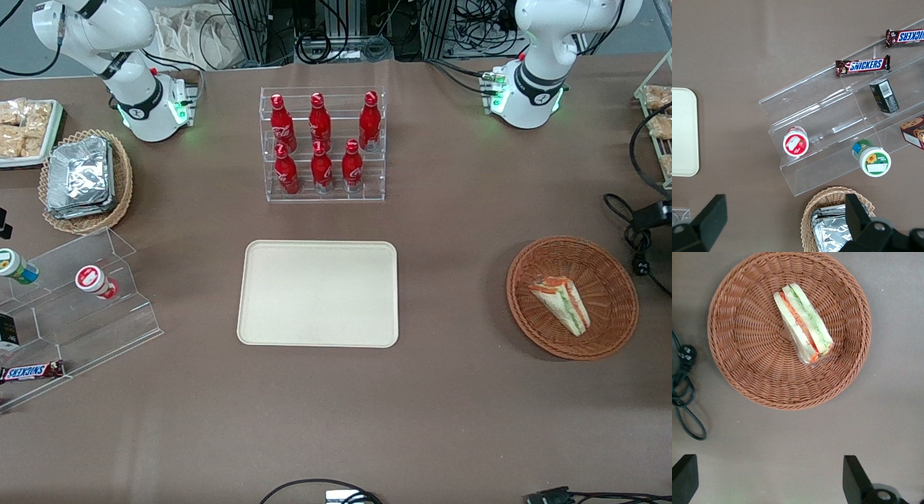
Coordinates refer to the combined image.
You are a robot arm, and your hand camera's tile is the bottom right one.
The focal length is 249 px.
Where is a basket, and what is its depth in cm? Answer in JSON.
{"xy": [744, 350], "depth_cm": 50.2}
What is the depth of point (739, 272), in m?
0.414
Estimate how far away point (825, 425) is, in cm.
57.3
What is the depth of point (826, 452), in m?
0.598
